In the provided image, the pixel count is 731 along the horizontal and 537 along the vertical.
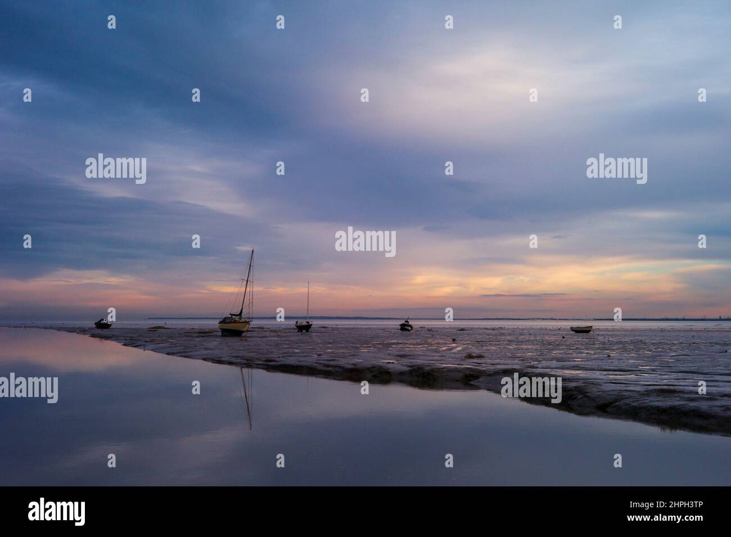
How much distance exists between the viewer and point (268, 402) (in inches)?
800

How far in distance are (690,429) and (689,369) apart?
68.3ft

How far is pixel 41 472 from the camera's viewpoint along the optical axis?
1079cm

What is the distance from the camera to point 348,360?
3822cm

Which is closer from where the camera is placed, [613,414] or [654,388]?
[613,414]

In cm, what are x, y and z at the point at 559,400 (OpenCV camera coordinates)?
(867, 590, 2153)

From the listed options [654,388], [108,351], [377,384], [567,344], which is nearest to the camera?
[654,388]

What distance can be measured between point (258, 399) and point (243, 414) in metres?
3.32

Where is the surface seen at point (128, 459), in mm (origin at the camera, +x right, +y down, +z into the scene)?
(-5775, 4658, 11750)

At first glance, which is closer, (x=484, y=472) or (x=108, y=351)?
(x=484, y=472)

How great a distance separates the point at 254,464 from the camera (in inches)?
449

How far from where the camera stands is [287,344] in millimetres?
63781

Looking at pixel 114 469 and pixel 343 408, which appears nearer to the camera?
pixel 114 469

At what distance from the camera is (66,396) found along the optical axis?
21844 millimetres

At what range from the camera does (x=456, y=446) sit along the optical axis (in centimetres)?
1334

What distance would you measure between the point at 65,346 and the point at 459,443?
5806 centimetres

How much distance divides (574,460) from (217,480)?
8.64m

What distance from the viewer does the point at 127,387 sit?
964 inches

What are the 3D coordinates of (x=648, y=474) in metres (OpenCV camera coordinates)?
(6.48, 4.73, 11.05)

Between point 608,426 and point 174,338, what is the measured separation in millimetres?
74393

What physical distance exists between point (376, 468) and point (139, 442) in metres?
6.92

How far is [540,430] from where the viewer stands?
15578 millimetres

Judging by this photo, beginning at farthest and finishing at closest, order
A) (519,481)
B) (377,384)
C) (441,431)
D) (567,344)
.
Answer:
(567,344) → (377,384) → (441,431) → (519,481)
